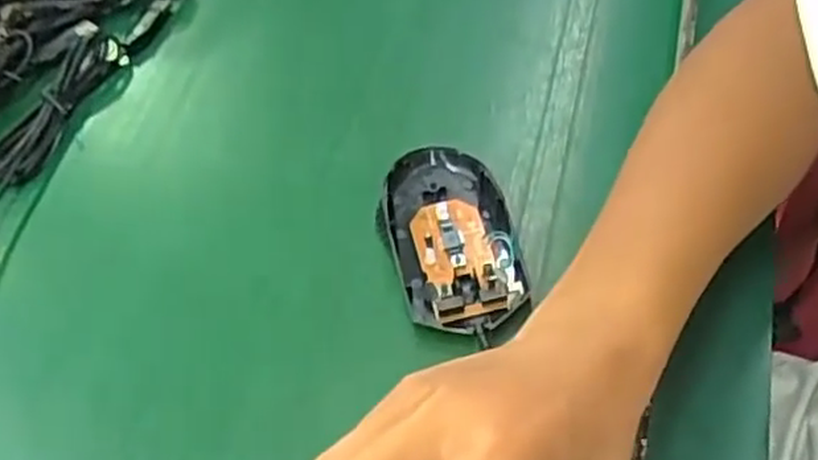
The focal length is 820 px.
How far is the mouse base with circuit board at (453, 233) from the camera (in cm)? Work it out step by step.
Edges: (420, 147), (485, 341)
Actual size ≈ 10.4 cm
Apparent size = √((485 − 420)² + (341 − 147)²) = 205 px
Depth = focal length × actual size / apparent size = 820 × 10.4 / 205 = 41.6 cm
